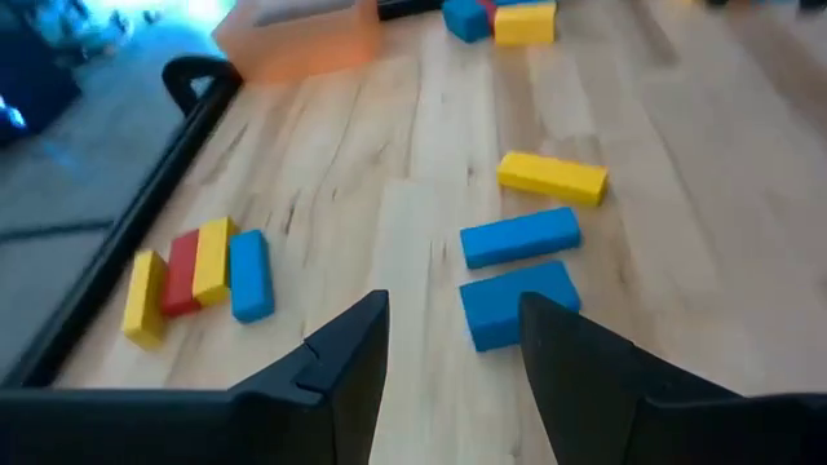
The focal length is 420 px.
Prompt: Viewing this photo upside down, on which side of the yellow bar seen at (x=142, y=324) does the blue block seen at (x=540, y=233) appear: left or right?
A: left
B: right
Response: A

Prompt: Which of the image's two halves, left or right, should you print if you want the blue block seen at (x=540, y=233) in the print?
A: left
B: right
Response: B

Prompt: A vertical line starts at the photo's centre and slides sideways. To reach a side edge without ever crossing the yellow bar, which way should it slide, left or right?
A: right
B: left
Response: A

